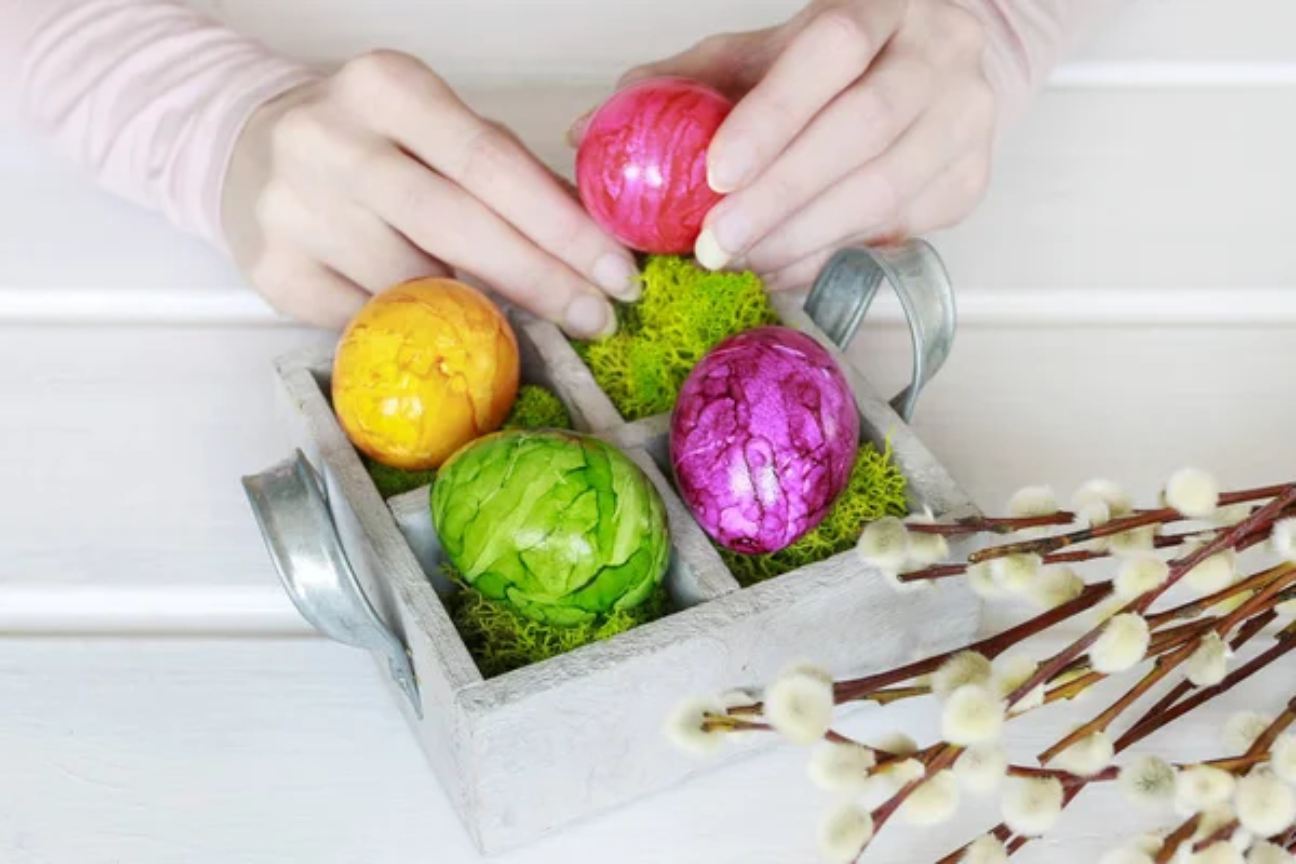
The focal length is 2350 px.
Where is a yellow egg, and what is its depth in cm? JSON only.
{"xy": [424, 372], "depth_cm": 60.2}
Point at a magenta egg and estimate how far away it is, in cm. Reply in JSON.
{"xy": [763, 439], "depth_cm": 57.3}
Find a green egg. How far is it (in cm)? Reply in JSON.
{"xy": [551, 523], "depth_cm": 55.0}
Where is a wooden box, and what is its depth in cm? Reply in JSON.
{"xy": [636, 670], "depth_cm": 55.4}
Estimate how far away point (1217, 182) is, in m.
0.771
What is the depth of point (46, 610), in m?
0.633
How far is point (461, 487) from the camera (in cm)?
56.2
